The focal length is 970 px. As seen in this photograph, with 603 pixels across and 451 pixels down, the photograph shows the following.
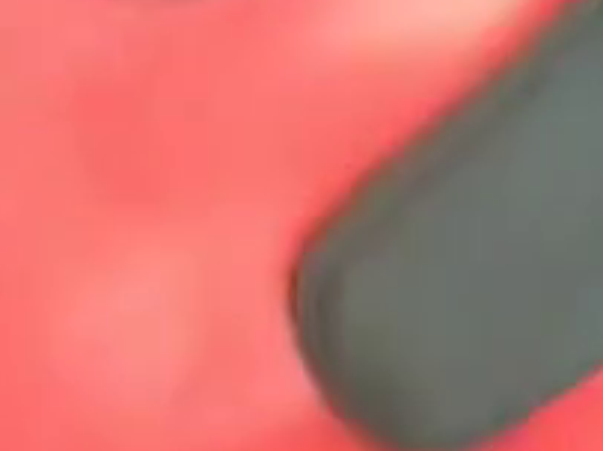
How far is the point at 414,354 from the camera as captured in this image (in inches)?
9.85

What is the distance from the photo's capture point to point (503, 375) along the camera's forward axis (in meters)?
0.250

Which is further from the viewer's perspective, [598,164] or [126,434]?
[126,434]

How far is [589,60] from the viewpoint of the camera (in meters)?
0.237

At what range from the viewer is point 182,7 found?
0.250m

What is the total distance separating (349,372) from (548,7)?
0.359 ft

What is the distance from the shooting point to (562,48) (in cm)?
24.1

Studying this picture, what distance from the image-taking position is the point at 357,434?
0.899 feet

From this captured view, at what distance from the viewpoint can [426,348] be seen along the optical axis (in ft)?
0.819

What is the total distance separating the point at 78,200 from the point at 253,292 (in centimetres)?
4.8

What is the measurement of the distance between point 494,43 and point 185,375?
0.394ft

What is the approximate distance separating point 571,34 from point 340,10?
0.058 m

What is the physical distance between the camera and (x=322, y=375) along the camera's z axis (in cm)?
26.1

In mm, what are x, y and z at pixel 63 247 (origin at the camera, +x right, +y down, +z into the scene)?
(-56, 6, 260)

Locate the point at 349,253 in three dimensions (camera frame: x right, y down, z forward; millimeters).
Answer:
(13, 7, 251)

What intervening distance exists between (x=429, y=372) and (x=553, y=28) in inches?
3.75

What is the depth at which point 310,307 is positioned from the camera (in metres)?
0.258

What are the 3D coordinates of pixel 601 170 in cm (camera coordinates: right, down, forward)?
(7.6, -1.5, 23.9)

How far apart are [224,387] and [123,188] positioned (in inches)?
2.28
